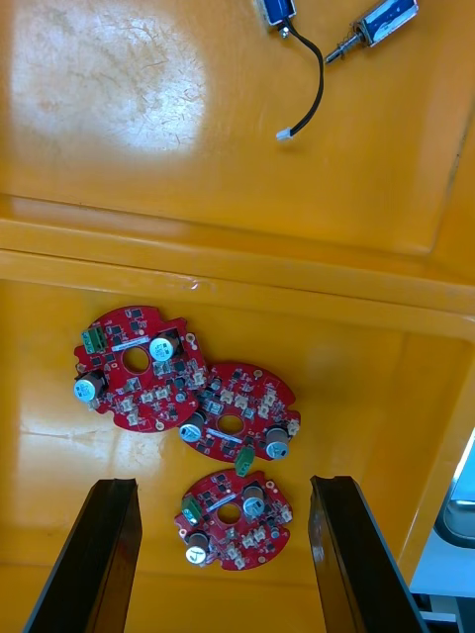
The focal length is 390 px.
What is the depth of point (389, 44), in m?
0.224
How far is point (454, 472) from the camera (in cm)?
24.6
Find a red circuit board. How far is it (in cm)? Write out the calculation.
Location: (152, 399)
Endpoints: (120, 309), (164, 430)
Apparent size = sqrt((164 - 120)^2 + (430 - 309)^2) = 129 px
Real size: about 9.2 cm
Depth = focal length * real size / apparent size = 390 * 9.2 / 129 = 27.8 cm
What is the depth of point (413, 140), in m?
0.241
